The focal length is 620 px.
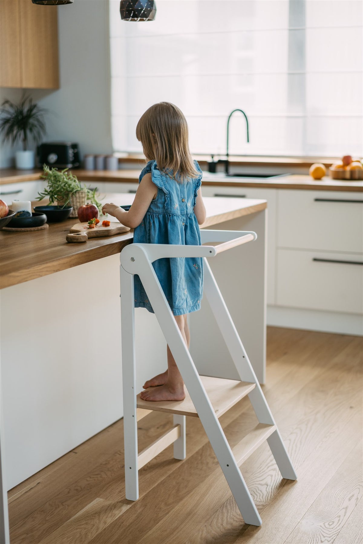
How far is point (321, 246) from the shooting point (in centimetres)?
367

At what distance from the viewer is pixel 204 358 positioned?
3033 millimetres

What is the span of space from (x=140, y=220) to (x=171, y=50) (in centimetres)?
301

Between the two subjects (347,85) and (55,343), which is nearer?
(55,343)

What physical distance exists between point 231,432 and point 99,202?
106 centimetres

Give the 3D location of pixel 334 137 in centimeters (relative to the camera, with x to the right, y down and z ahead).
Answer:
(102, -89, 412)

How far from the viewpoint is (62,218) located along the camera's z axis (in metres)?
2.22

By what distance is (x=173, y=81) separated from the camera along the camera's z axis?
4539mm

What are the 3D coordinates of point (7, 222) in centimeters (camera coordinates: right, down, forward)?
(-55, -15, 194)

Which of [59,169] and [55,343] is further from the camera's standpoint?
[59,169]

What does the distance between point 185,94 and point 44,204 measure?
223cm

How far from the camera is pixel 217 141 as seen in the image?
452 cm

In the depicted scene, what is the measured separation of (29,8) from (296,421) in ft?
11.4

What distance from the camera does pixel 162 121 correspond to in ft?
6.04

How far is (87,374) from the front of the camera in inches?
92.9

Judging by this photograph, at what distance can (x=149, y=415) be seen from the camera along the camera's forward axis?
2627 millimetres

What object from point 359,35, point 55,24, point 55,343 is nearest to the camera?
point 55,343

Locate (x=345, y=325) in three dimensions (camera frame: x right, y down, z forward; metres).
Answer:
(0.99, 0.32, 3.74)

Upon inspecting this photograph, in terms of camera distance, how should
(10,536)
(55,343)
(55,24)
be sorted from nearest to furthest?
(10,536), (55,343), (55,24)

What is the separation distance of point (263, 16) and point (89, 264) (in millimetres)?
2657

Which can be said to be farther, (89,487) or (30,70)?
(30,70)

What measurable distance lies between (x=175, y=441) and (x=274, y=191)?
1927 mm

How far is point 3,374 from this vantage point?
1957mm
